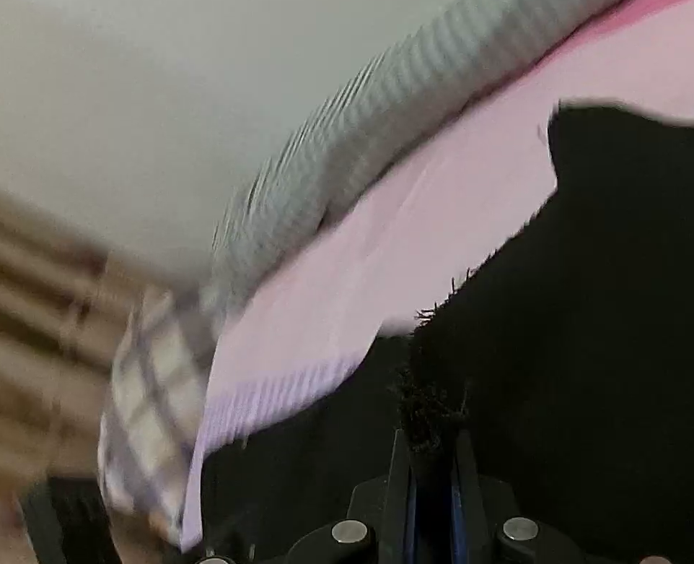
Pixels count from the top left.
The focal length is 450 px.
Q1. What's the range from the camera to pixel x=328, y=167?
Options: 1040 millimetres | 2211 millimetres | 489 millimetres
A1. 489 millimetres

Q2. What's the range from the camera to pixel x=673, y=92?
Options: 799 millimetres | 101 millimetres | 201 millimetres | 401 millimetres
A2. 201 millimetres

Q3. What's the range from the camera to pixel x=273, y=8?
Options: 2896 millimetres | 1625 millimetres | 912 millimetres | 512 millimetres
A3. 512 millimetres

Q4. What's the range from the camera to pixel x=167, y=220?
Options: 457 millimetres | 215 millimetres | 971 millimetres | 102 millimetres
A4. 971 millimetres

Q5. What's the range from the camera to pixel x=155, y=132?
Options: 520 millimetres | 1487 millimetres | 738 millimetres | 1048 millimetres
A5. 738 millimetres

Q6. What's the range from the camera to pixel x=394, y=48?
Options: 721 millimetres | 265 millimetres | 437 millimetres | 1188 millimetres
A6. 437 millimetres

